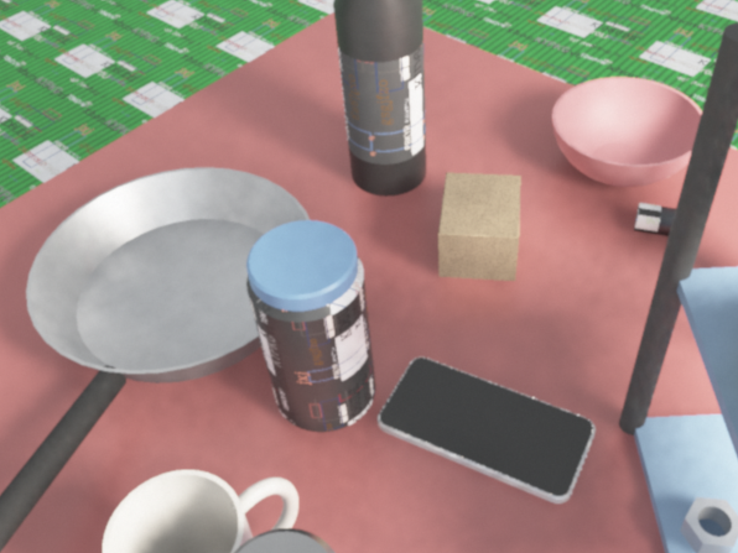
- What's the range from the camera to the nut at (717,515) in meters? Digits only.
= 0.531
- What's the range from the camera to the bowl at (625,130) in meters? Digits only.
= 0.827
- What's the range from the camera to the phone at (489,428) in meters? Digits only.
= 0.598
- What's the range from the camera to the jar at (312,323) in meters? Digits only.
= 0.519
- What's the range from the camera to the surface at (411,431) in meters? Digits only.
= 0.602
- What's the range from the camera to the surface at (378,288) in meters? Digits only.
= 0.712
- Which sits further from the lens, the surface at (590,150) or the surface at (321,318)?
= surface at (590,150)
- Which is the far one, the surface at (684,530) or the surface at (234,191)?
= surface at (234,191)
